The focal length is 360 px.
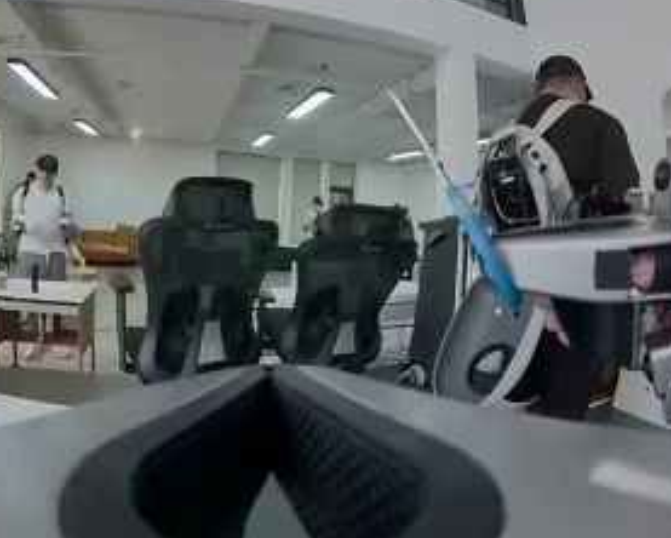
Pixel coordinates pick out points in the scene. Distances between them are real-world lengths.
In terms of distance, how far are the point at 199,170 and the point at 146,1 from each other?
3887mm

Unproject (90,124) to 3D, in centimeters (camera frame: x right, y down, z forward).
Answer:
(-367.8, -208.1, 445.7)

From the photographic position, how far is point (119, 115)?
443.5cm

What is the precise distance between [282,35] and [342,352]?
272.4 cm

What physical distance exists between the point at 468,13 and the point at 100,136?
5309mm

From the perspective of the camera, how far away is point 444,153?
2.741 metres

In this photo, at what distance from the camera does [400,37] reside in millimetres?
2378

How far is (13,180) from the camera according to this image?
427.6cm

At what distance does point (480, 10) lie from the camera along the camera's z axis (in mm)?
2537

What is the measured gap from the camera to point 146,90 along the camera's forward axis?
3.956 metres

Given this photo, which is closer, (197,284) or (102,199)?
(197,284)

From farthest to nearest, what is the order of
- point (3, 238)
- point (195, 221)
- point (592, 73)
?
point (3, 238), point (592, 73), point (195, 221)

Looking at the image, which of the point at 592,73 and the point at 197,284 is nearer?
the point at 197,284

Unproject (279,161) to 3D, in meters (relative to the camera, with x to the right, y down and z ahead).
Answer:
(-0.843, -1.659, 5.441)

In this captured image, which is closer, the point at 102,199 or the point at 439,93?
the point at 439,93

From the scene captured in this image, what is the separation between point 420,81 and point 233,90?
2223mm

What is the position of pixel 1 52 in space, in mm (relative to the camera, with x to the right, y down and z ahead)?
(-3298, -2037, 2286)

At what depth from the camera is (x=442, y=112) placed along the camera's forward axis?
2708 millimetres

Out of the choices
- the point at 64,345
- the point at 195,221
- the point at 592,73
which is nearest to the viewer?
the point at 195,221

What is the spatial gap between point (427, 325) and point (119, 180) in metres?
5.005

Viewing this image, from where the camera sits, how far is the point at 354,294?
1.558 meters

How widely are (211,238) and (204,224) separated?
6.4 cm

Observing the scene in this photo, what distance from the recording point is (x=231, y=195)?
47.18 inches
